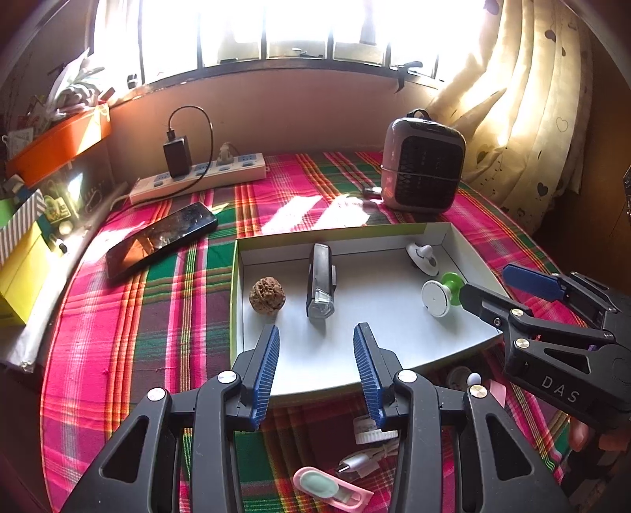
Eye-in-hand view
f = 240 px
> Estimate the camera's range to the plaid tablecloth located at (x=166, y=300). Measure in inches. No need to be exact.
8 in
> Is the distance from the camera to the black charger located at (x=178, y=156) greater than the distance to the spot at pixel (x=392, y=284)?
Yep
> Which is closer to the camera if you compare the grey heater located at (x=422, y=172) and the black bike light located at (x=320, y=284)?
The black bike light
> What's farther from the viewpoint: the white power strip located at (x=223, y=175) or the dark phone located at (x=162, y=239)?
The white power strip
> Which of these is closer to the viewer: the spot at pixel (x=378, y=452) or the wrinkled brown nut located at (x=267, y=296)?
The spot at pixel (x=378, y=452)
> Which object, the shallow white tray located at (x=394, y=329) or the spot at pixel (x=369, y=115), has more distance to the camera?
The spot at pixel (x=369, y=115)
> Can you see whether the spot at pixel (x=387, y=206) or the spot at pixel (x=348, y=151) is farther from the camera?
The spot at pixel (x=348, y=151)
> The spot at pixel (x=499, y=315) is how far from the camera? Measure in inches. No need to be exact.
4 in
